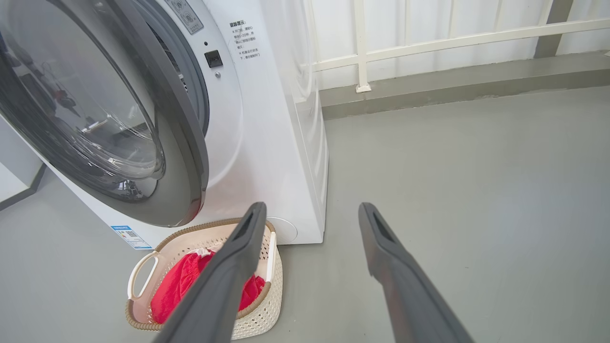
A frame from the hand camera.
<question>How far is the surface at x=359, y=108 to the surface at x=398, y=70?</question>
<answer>Approx. 28.9 cm</answer>
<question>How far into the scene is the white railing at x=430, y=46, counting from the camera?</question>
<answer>Approx. 96.0 cm</answer>
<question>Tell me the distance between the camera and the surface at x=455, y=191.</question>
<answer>Approx. 58.1 cm</answer>
